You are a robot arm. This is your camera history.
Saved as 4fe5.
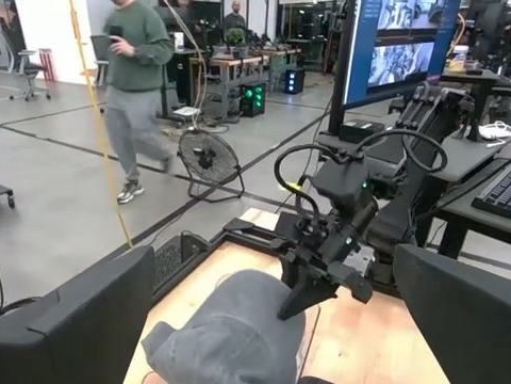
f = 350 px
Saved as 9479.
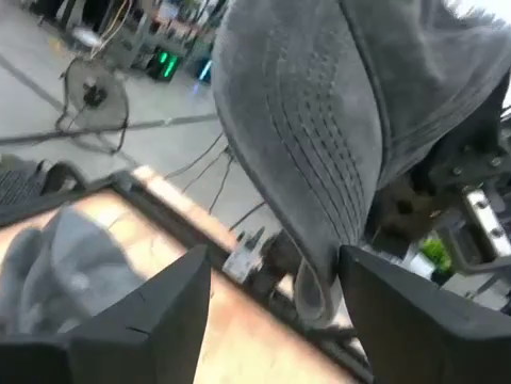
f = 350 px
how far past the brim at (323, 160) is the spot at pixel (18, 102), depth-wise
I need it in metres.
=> 2.341 m
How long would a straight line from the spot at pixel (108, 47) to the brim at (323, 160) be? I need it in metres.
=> 5.165 m
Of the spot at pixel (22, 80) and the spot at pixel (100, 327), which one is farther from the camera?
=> the spot at pixel (22, 80)
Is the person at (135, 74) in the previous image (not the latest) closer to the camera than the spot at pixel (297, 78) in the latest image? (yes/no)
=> no
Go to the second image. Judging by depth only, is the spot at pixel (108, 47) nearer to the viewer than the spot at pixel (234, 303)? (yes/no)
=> no
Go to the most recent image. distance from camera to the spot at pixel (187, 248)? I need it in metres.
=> 0.685 m
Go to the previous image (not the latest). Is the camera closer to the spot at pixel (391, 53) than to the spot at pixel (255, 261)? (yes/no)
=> no
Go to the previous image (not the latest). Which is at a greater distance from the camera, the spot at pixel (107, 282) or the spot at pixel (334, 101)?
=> the spot at pixel (334, 101)
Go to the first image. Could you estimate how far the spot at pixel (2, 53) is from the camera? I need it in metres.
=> 5.519 m
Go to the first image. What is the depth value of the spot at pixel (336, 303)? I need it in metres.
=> 0.686 m
